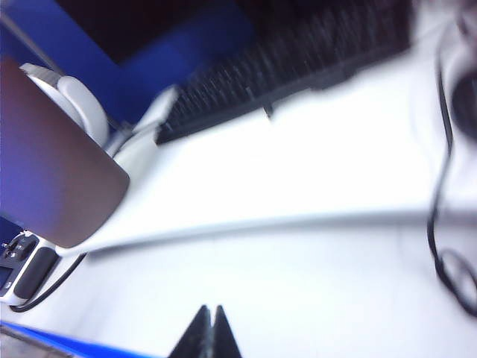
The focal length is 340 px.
Where's the keyboard at <291, 68> relative to the claw, left or right?
[a] right
[b] left

a

How much farther forward along the approach axis is the keyboard at <291, 68> than the fingertips?
[a] 0.192 meters
[b] 0.847 meters
[c] 1.780 meters
[d] 0.403 meters

d

